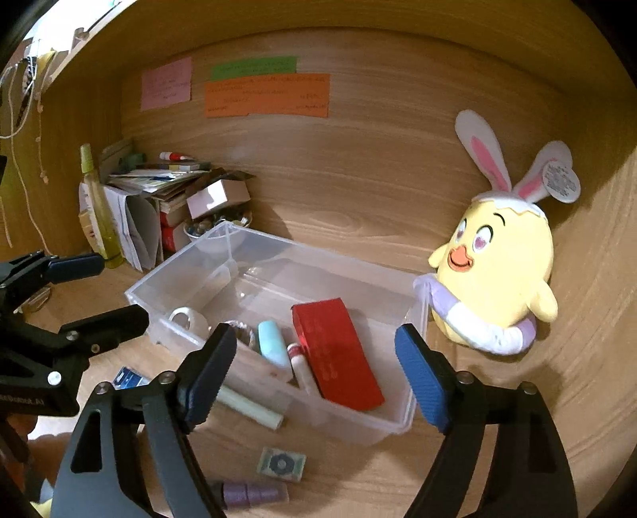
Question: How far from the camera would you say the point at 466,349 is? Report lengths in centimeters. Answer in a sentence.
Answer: The camera sees the point at 466,349 at a depth of 24.8 centimeters.

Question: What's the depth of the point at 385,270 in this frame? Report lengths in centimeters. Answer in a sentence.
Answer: The camera sees the point at 385,270 at a depth of 25.0 centimeters.

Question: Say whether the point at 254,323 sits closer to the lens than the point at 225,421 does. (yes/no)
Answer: no

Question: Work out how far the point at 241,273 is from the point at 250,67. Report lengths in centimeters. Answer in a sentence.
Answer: The actual distance between the point at 241,273 and the point at 250,67 is close to 30.8 centimeters.

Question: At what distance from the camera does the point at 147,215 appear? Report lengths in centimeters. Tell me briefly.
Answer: The point at 147,215 sits 29.8 centimeters from the camera.

